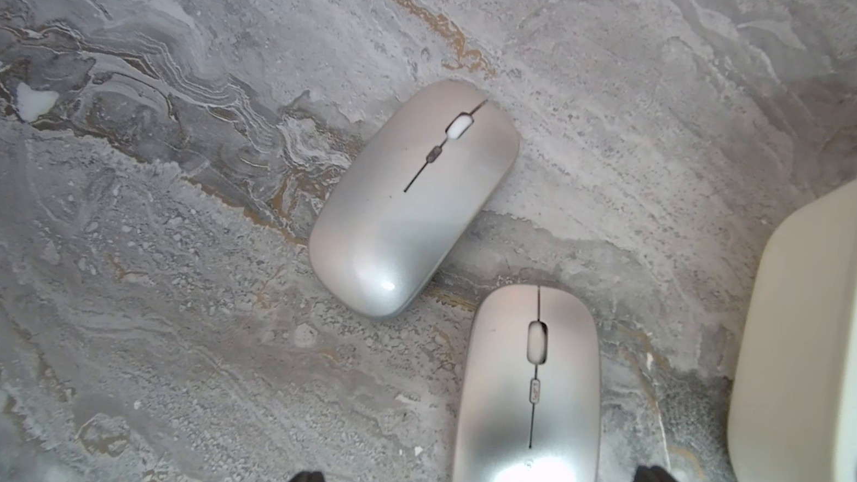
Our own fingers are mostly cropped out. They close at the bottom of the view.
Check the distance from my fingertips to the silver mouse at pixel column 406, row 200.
My estimate: 0.101 metres.
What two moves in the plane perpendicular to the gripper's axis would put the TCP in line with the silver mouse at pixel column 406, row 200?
It's 0.030 metres to the left and 0.044 metres up.
